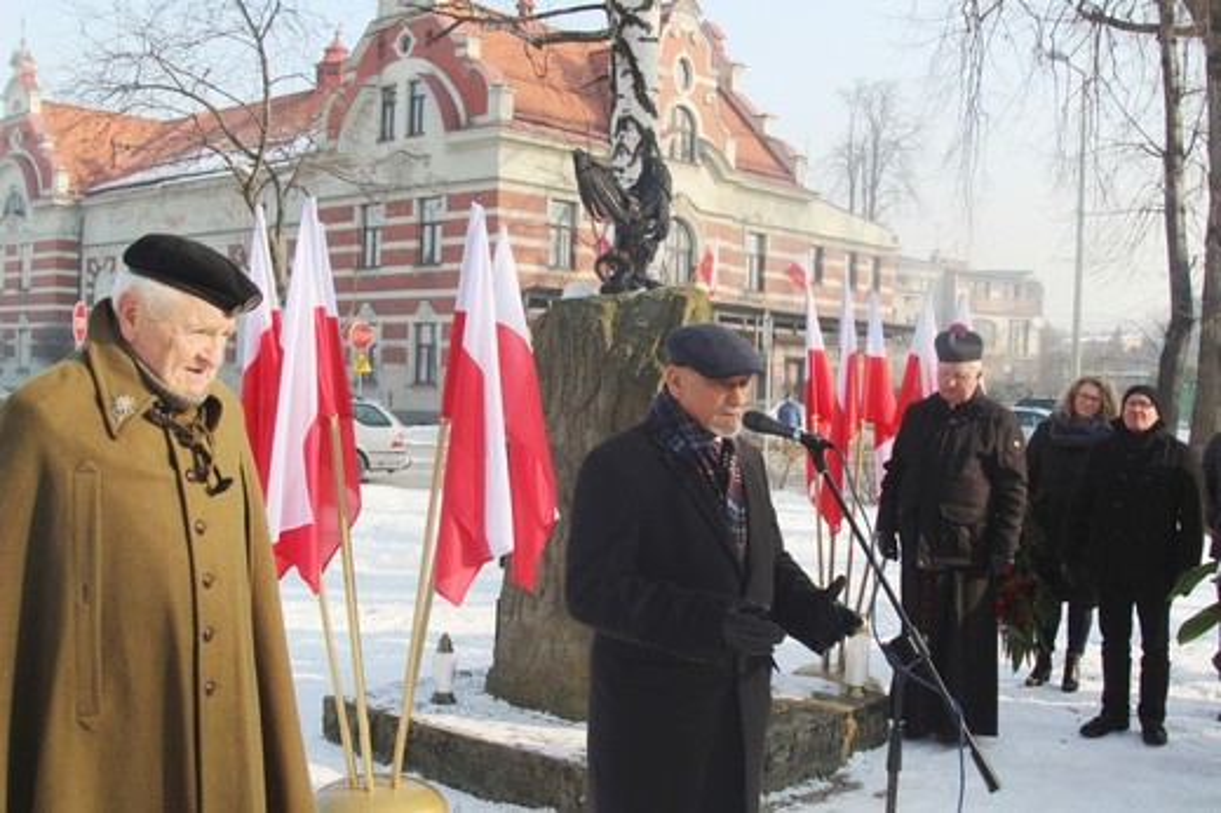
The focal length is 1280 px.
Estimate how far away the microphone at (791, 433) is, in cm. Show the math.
Opposite edges: (743, 416), (833, 449)
True span parallel to the image plane ≈ 25.3 cm
Apparent span = √((833 − 743)² + (449 − 416)²) = 96 px
Depth = focal length × true span / apparent span = 1280 × 25.3 / 96 = 337.3 cm
